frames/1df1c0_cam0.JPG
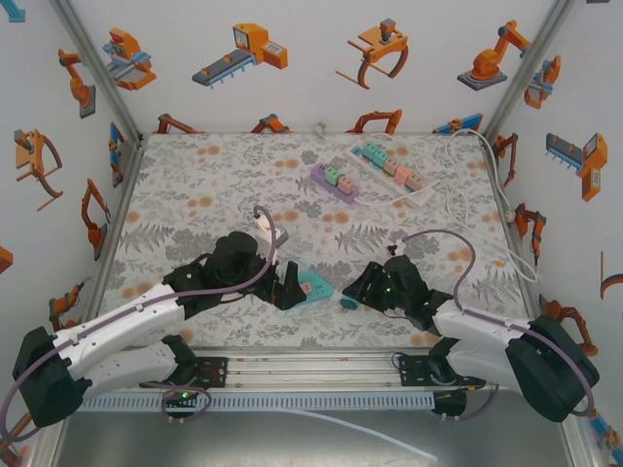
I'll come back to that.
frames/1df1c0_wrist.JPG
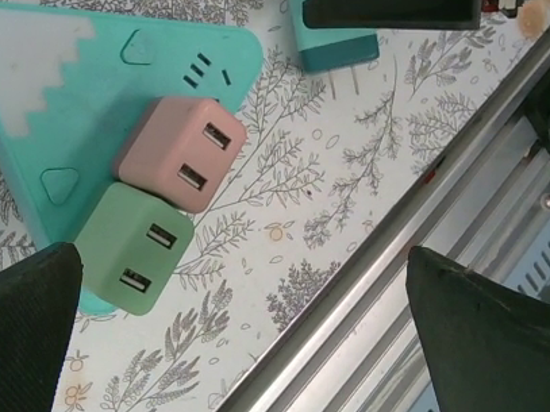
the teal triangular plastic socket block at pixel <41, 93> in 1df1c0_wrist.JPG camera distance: 0.201 m.
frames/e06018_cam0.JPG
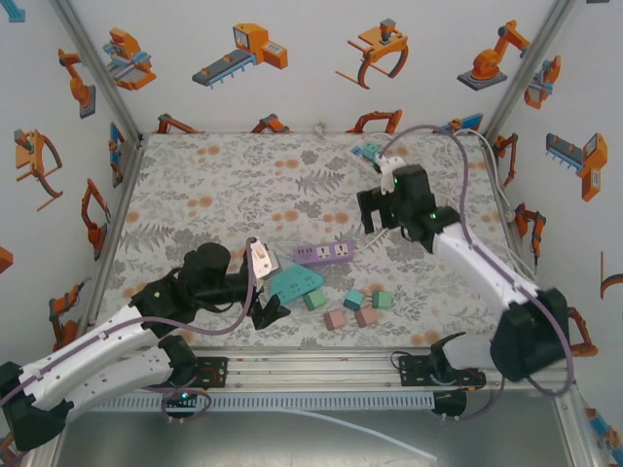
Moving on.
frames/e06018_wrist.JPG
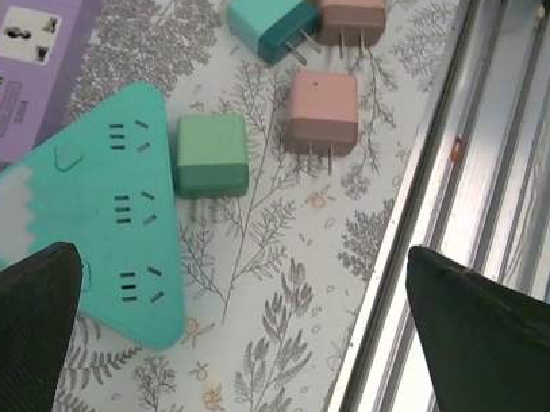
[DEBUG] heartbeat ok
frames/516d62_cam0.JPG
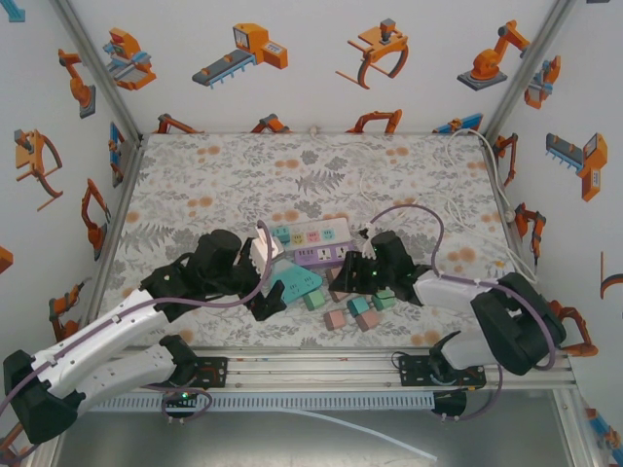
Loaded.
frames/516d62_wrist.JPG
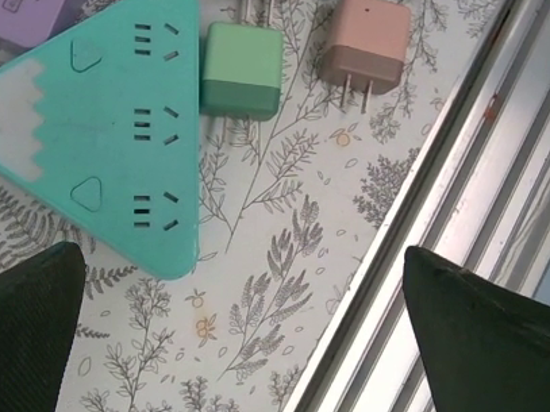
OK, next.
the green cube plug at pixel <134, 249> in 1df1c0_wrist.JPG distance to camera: 0.182 m.
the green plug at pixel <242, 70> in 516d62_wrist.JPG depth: 0.269 m.
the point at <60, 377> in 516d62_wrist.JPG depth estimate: 0.129 m.
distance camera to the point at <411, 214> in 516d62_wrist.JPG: 0.318 m.
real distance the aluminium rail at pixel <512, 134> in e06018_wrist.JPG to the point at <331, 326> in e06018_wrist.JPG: 0.174 m.
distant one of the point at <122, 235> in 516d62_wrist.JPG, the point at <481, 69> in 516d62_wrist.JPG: The point at <481, 69> in 516d62_wrist.JPG.
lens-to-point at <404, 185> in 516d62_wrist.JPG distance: 0.317 m.
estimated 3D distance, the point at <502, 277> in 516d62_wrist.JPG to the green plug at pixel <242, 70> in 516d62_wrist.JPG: 0.199 m.
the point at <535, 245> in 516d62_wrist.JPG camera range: 0.334 m.
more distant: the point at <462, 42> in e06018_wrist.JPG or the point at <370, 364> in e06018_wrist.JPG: The point at <462, 42> in e06018_wrist.JPG.
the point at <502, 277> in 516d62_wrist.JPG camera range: 0.330 m.
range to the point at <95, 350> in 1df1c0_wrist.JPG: 0.255 m.
